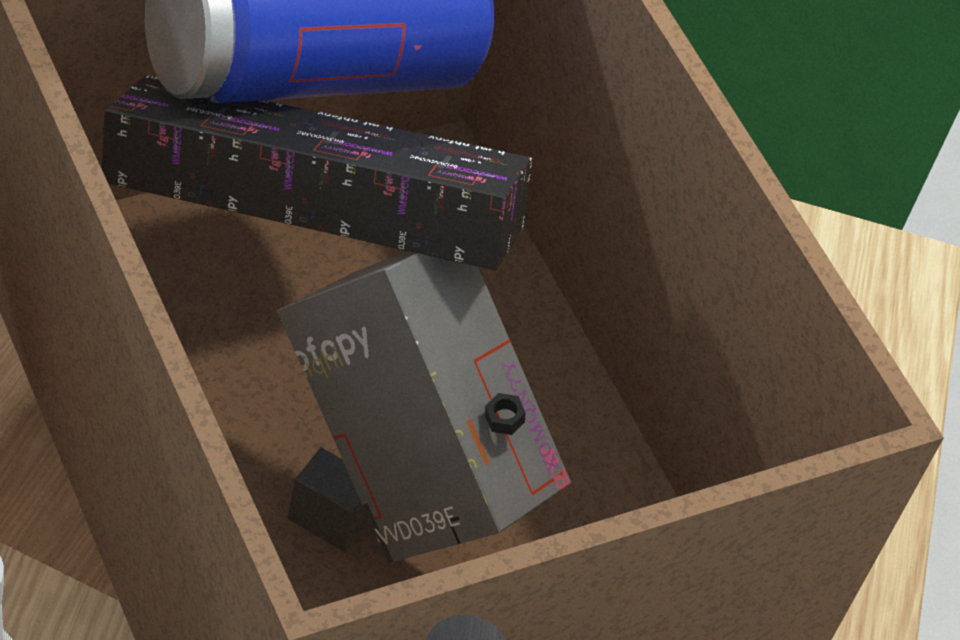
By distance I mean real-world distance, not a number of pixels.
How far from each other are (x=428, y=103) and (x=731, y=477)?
30.2 cm

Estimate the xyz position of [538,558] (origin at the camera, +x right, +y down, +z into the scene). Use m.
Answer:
(0.023, 0.094, 0.970)

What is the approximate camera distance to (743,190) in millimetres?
1126

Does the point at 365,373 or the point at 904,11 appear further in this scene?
the point at 904,11

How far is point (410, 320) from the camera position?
1.093 metres

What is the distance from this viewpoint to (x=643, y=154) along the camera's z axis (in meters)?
1.209

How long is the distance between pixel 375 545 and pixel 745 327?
0.216 meters

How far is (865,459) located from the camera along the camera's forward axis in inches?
40.43

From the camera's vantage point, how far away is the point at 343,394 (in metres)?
1.129

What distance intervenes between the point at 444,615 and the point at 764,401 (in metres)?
0.251

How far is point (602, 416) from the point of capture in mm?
1290

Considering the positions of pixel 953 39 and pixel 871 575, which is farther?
pixel 953 39

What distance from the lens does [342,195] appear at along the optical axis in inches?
43.59

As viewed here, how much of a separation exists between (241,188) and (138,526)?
160mm

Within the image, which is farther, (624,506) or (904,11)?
(904,11)

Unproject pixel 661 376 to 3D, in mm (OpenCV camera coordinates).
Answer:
(92, 29, 1250)

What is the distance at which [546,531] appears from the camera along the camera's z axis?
1.240m

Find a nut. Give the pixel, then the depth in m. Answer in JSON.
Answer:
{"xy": [506, 404], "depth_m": 1.113}
